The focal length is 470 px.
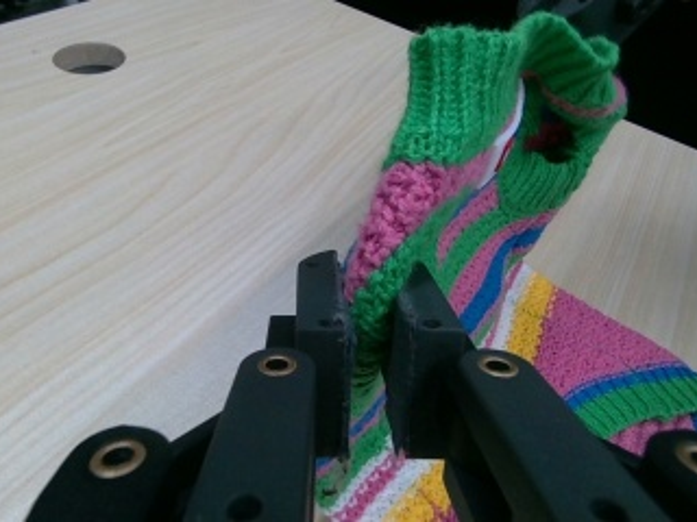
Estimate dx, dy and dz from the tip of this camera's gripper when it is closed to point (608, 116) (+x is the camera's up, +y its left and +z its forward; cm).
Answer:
(4.8, -7.3, 2.8)

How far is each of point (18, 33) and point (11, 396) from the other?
30.4cm

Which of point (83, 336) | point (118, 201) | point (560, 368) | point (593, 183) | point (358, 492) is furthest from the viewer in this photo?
point (593, 183)

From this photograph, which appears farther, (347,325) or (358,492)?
(358,492)

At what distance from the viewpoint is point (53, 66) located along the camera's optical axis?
1.027ft

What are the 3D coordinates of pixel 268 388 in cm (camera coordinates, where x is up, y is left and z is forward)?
(-1.8, 1.1, 6.5)

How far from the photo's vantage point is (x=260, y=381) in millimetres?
67

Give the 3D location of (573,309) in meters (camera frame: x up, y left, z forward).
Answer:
(-0.024, -0.110, 0.240)

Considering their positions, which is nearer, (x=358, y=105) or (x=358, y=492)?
(x=358, y=492)

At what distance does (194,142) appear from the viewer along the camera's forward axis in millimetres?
285

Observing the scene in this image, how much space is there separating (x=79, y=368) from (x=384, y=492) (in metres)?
0.126

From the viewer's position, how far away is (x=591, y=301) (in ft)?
0.838

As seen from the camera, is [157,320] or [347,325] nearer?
[347,325]

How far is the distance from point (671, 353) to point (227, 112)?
0.952ft

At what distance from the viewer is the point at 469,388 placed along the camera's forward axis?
6.8cm

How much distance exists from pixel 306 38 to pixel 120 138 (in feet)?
0.663

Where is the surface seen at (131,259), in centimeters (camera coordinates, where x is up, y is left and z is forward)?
(0.0, 10.5, 22.0)

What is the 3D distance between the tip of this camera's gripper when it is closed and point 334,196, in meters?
0.168

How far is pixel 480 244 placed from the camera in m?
0.142

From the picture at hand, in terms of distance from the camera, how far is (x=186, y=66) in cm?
34.3

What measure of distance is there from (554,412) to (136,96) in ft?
1.064

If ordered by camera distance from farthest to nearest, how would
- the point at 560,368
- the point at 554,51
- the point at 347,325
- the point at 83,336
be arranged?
the point at 560,368 → the point at 83,336 → the point at 554,51 → the point at 347,325

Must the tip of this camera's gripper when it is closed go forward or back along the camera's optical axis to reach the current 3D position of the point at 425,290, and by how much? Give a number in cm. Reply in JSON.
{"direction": "back", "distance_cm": 2.3}

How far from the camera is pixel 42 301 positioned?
0.197m

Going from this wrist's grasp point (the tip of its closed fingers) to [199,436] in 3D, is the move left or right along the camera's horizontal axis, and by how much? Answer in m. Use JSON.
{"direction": "left", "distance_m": 0.023}

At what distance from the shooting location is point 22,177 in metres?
0.242

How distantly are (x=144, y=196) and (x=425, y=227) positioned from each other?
0.201 metres
